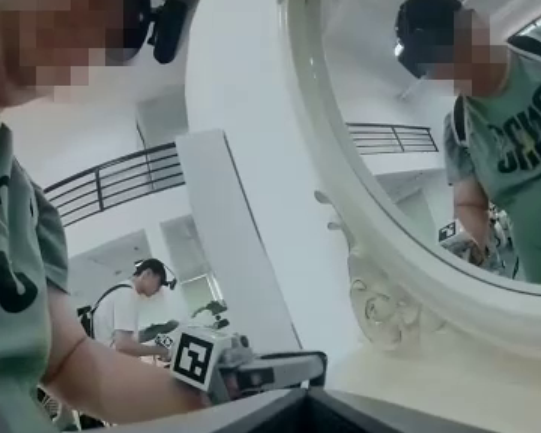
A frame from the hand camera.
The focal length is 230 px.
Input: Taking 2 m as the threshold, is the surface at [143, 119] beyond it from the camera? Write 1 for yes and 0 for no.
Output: 1
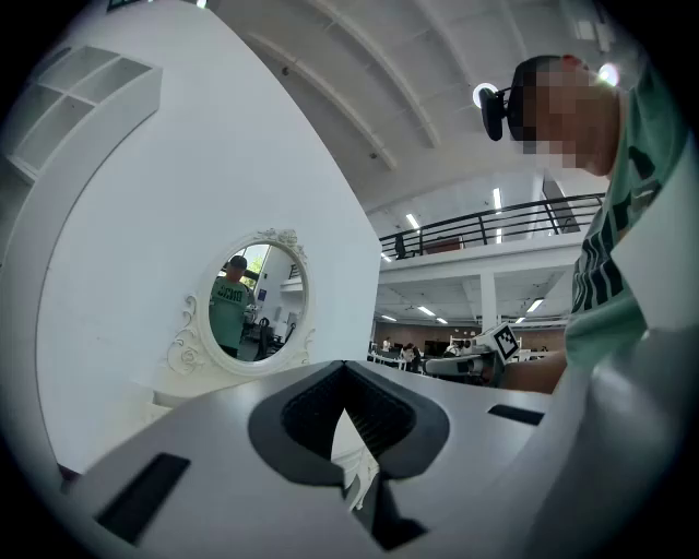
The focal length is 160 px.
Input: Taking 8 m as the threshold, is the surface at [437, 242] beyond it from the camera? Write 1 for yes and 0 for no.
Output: 0
